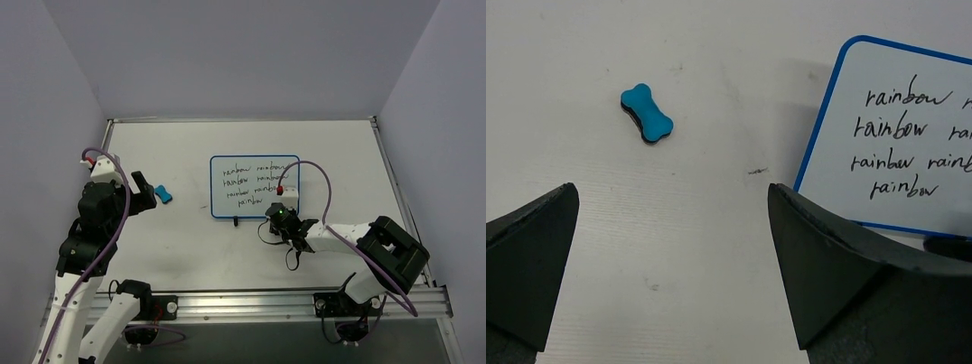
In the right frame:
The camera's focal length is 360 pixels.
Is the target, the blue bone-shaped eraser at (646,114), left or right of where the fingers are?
left
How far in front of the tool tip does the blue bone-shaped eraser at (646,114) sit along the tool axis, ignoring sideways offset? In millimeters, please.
221
